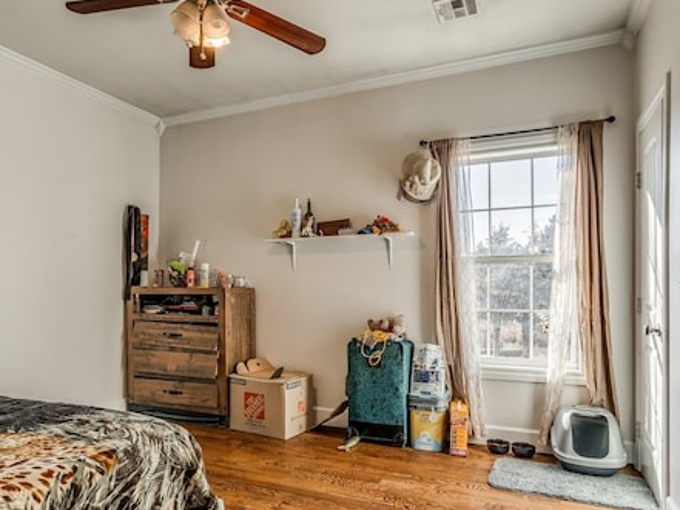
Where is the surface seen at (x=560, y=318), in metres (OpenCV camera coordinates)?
(1.43, 0.42, 3.30)

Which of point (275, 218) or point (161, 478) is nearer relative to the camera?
point (161, 478)

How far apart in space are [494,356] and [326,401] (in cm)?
135

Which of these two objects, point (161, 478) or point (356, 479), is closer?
point (161, 478)

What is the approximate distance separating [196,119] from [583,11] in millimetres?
3135

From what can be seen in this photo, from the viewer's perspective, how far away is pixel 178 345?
13.0 ft

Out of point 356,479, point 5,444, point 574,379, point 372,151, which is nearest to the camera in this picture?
point 5,444

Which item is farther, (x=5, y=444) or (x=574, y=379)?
(x=574, y=379)

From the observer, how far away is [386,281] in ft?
12.6

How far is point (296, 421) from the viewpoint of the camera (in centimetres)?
370

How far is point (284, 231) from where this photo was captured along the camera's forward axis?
4052 mm

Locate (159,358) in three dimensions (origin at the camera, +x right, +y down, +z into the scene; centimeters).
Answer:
(-153, 88, 400)

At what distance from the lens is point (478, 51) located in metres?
3.58

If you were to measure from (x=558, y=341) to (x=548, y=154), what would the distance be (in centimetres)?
128

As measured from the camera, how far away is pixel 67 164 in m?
3.74

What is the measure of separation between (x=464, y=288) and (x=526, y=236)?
1.86 feet

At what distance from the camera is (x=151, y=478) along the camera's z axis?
1748mm

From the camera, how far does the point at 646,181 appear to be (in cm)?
304

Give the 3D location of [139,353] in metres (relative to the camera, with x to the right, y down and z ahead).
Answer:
(-1.73, 0.85, 4.07)

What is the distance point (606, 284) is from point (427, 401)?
53.7 inches

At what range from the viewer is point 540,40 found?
3.46m

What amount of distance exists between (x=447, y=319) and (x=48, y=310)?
2.95 metres

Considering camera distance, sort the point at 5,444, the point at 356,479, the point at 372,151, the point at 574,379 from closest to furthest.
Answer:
1. the point at 5,444
2. the point at 356,479
3. the point at 574,379
4. the point at 372,151
